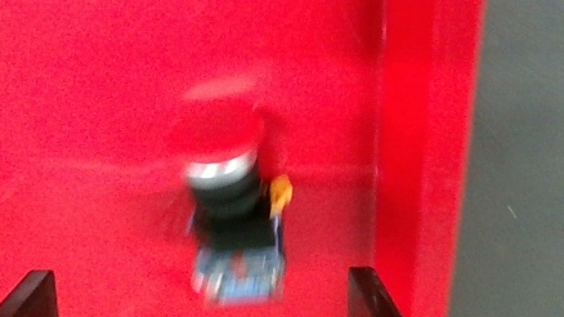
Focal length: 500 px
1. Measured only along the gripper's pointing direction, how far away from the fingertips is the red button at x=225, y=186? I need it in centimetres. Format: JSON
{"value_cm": 2.2}
